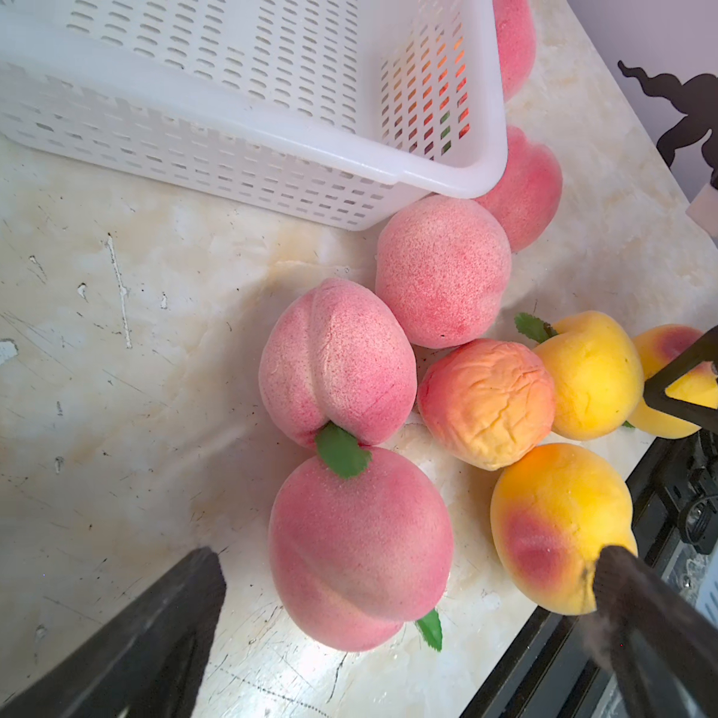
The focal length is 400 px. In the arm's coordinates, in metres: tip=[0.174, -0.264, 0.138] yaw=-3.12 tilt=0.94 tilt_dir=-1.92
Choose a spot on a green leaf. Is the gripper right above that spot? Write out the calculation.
Green leaf: pixel (341, 452)
Going straight down, the gripper lands at: (334, 555)
Error right in the image ≈ 0.002 m
Error up in the image ≈ 0.034 m
Image right, in the arm's axes = (cos(yaw), sin(yaw)) = (cos(-3.12), sin(-3.12)) = (-1.000, -0.022)
Image up, in the arm's axes = (-sin(yaw), cos(yaw)) = (0.022, -1.000)
Move = error right × image right + error up × image up = 0.002 × (-1.000, -0.022) + 0.034 × (0.022, -1.000) = (-0.001, -0.034) m
Target = tip + move = (0.174, -0.264) + (-0.001, -0.034) = (0.173, -0.298) m
Length of the move = √((-0.001)² + (-0.034)²) = 0.034 m
Lined up (within 0.02 m)? 0.034 ≥ 0.02, so no
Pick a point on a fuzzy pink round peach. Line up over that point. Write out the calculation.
Fuzzy pink round peach: pixel (444, 250)
Going straight down, the gripper lands at: (334, 555)
Error right in the image ≈ 0.047 m
Error up in the image ≈ 0.128 m
Image right, in the arm's axes = (cos(yaw), sin(yaw)) = (cos(-3.12), sin(-3.12)) = (-1.000, -0.022)
Image up, in the arm's axes = (-sin(yaw), cos(yaw)) = (0.022, -1.000)
Move = error right × image right + error up × image up = 0.047 × (-1.000, -0.022) + 0.128 × (0.022, -1.000) = (-0.044, -0.129) m
Target = tip + move = (0.174, -0.264) + (-0.044, -0.129) = (0.130, -0.393) m
Length of the move = √((-0.044)² + (-0.129)²) = 0.136 m
Lined up before moving (within 0.02 m)? 0.136 ≥ 0.02, so no
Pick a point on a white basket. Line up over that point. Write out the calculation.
White basket: pixel (389, 113)
Going straight down, the gripper lands at: (334, 555)
Error right in the image ≈ 0.035 m
Error up in the image ≈ 0.256 m
Image right, in the arm's axes = (cos(yaw), sin(yaw)) = (cos(-3.12), sin(-3.12)) = (-1.000, -0.022)
Image up, in the arm's axes = (-sin(yaw), cos(yaw)) = (0.022, -1.000)
Move = error right × image right + error up × image up = 0.035 × (-1.000, -0.022) + 0.256 × (0.022, -1.000) = (-0.029, -0.257) m
Target = tip + move = (0.174, -0.264) + (-0.029, -0.257) = (0.145, -0.521) m
Length of the move = √((-0.029)² + (-0.257)²) = 0.259 m
Lined up before moving (within 0.02 m)? 0.259 ≥ 0.02, so no
